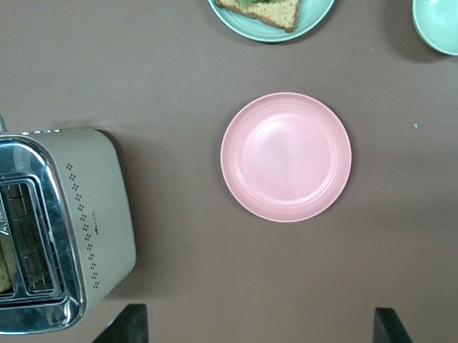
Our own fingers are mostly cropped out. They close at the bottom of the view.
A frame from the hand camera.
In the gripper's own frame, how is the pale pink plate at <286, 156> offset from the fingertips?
right: 0.01 m / up: 0.07 m / forward: 0.44 m
